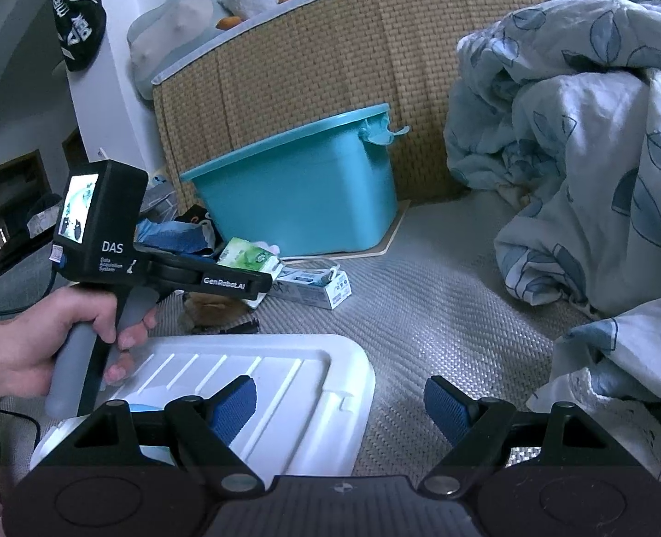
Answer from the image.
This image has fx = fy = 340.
(1) How far is the spot at (x=529, y=77) from me, looking through this camera?
Solution: Close to 0.215 m.
(2) The spot at (x=265, y=285) further away than the spot at (x=512, y=345)? Answer yes or no.
Solution: Yes
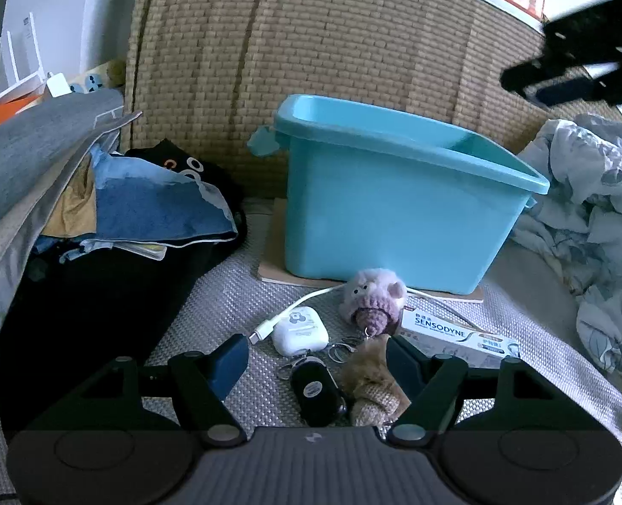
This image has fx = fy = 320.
(3) How far is the spot at (x=237, y=350) from me, looking through this camera?
Solution: Close to 0.125 m.
(4) The spot at (x=72, y=219) further away than the spot at (x=127, y=215)? Answer yes or no.
Solution: No
